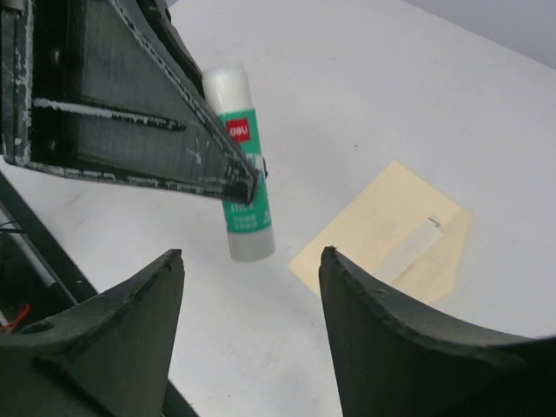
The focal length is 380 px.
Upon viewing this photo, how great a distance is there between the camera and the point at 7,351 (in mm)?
41

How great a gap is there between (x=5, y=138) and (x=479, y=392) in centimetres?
14.7

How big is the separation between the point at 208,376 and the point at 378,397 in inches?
16.77

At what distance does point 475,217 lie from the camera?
0.509 metres

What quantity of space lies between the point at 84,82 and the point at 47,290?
0.502 m

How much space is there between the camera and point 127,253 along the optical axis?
534mm

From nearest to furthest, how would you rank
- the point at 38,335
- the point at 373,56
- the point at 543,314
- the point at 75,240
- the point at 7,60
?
1. the point at 38,335
2. the point at 7,60
3. the point at 543,314
4. the point at 75,240
5. the point at 373,56

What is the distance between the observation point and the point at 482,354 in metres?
0.046

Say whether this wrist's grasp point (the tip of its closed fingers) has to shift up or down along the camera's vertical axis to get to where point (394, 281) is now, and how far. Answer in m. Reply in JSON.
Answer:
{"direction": "down", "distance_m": 0.073}

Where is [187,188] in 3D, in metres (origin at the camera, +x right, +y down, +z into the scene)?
(-0.034, -0.008, 0.138)

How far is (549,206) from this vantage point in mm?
506

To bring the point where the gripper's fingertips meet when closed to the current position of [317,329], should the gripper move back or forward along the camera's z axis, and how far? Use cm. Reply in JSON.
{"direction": "forward", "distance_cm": 32.1}

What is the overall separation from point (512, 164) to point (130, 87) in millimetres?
551

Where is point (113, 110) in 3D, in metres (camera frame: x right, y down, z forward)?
(-0.058, -0.035, 0.129)

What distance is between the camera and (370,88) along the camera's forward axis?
2.002ft

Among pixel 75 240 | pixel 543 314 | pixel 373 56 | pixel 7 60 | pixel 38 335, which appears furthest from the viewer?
pixel 373 56

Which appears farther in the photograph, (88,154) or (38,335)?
(88,154)

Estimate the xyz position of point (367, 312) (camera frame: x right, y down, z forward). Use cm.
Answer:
(2.1, 2.4, 8.8)

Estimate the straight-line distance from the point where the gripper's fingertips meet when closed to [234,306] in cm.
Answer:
36.1

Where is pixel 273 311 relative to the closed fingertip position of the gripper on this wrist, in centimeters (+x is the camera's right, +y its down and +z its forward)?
(0.4, 11.4, 33.4)

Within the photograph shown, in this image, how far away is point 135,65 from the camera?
12.8cm

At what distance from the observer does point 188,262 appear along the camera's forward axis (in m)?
0.520

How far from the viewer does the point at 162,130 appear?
0.440 feet

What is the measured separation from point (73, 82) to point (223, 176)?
0.063 m

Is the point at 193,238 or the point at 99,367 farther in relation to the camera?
the point at 193,238

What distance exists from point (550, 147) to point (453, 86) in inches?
6.26

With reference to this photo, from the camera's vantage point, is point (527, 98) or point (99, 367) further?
point (527, 98)
